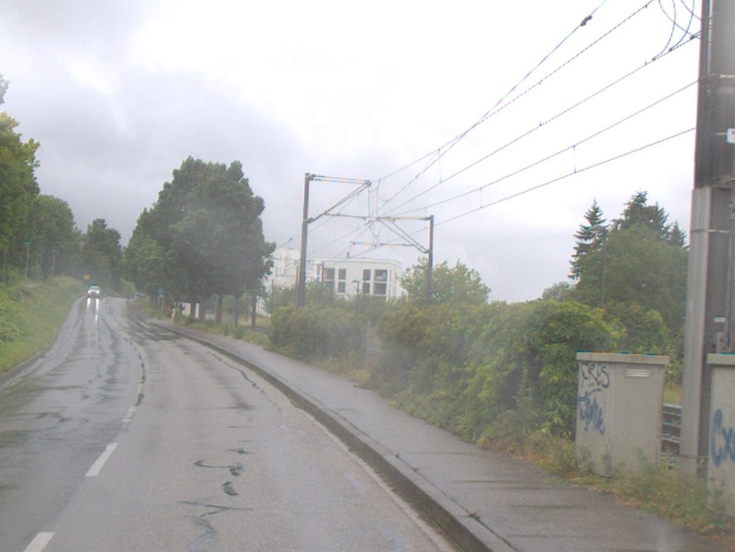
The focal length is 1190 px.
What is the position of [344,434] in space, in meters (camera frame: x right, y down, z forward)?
(-0.31, 2.00, 15.73)

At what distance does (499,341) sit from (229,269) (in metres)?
60.4

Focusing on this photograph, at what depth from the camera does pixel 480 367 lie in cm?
1537

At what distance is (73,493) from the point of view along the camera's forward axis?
34.3ft

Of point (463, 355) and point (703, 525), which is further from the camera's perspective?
point (463, 355)

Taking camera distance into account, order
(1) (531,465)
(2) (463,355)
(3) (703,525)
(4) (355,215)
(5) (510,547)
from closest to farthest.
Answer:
1. (5) (510,547)
2. (3) (703,525)
3. (1) (531,465)
4. (2) (463,355)
5. (4) (355,215)

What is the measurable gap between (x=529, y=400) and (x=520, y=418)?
0.25 metres

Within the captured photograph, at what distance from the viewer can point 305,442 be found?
1488 centimetres

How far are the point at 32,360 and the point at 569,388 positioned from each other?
22610 millimetres

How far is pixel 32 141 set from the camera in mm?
77742

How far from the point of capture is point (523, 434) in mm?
12978

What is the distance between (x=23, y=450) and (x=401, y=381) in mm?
9322

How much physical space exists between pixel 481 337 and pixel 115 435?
4.98 m

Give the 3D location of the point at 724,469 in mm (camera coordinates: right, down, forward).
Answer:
(2494, 1296, 8536)

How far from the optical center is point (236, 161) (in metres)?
77.5

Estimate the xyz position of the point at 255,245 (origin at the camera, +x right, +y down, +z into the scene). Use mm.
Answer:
(-7096, -1862, 74809)

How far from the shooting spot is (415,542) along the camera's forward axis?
8.39 m

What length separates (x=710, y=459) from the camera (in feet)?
30.7

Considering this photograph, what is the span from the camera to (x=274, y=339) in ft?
145

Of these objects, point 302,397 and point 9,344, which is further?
point 9,344

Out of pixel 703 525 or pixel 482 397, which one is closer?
pixel 703 525

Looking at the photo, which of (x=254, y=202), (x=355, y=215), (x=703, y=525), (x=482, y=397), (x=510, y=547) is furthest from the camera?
(x=254, y=202)

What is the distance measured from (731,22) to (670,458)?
13.6 ft
